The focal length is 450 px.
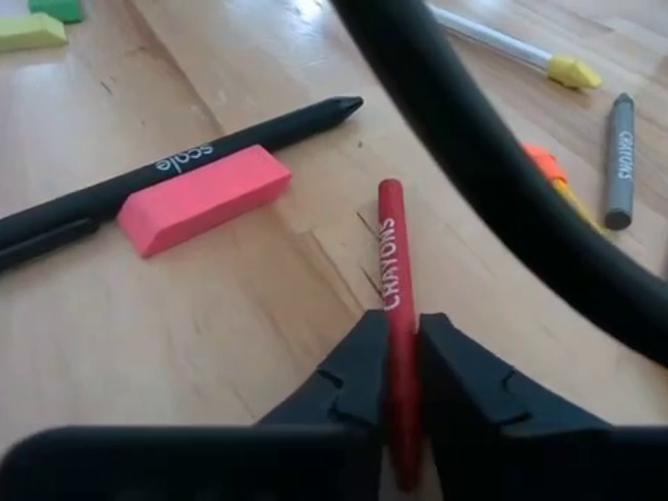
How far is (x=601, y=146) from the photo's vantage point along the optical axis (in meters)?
0.158

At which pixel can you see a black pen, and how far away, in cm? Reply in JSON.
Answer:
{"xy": [146, 178], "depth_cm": 12.5}

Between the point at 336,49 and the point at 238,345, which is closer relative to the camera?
the point at 238,345

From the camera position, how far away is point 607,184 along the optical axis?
0.461 ft

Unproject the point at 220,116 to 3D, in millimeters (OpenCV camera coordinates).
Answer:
(-39, -46, 159)

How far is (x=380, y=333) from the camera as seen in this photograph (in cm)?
9.2

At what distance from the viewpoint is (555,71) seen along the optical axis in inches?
7.42

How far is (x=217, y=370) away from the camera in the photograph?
0.320ft

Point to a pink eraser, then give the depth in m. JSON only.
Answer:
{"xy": [203, 198], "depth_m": 0.122}

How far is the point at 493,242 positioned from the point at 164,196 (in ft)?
0.295

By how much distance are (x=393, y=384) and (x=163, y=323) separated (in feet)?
0.174

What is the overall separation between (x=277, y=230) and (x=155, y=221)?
0.031 meters

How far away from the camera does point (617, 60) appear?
206mm

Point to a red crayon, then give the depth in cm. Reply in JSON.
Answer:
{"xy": [391, 280], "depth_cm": 11.0}

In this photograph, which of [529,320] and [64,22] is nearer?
[529,320]

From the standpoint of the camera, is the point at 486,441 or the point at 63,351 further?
the point at 63,351

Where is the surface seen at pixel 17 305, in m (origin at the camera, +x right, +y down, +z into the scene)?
(-0.071, 0.012, 0.106)

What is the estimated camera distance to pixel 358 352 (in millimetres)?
82

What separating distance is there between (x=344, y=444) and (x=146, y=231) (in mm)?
96

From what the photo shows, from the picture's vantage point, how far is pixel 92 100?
16.1 centimetres
